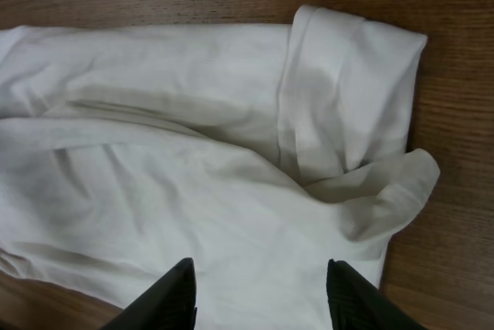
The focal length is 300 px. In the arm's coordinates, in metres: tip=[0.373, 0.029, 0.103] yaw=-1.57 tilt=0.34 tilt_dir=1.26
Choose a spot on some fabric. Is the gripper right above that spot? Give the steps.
Fabric: pixel (198, 142)
Where the gripper would land: (322, 168)
Error right in the image ≈ -0.088 m
Error up in the image ≈ 0.010 m
Image right, in the arm's axes = (cos(yaw), sin(yaw)) = (cos(-1.57), sin(-1.57)) = (0.001, -1.000)
Image up, in the arm's axes = (-sin(yaw), cos(yaw)) = (1.000, 0.001)
Move = error right × image right + error up × image up = -0.088 × (0.001, -1.000) + 0.010 × (1.000, 0.001) = (0.010, 0.088) m
Target = tip + move = (0.373, 0.029) + (0.010, 0.088) = (0.383, 0.117) m
Length of the move = √(0.010² + 0.088²) = 0.089 m
Lined up (within 0.02 m)? 0.089 ≥ 0.02, so no
